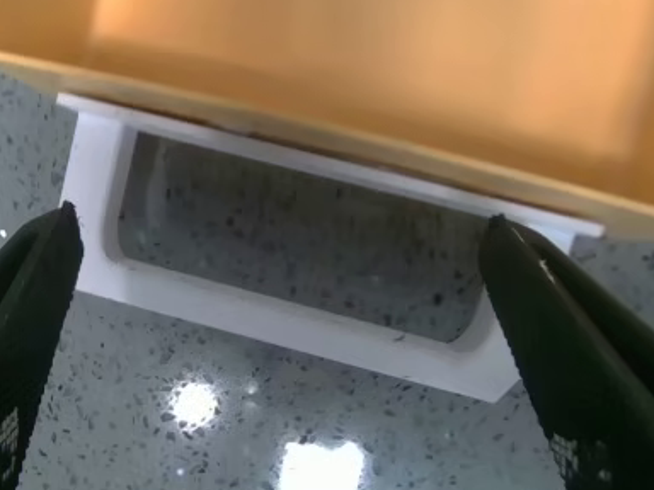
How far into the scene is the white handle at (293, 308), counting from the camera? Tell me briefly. Roughly 6.6 in.
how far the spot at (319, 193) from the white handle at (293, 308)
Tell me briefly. ~1.8 in
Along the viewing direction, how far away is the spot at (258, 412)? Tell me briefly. The spot at (258, 412) sits about 7.6 in away.
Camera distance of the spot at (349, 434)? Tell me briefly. Estimated at 7.8 in.
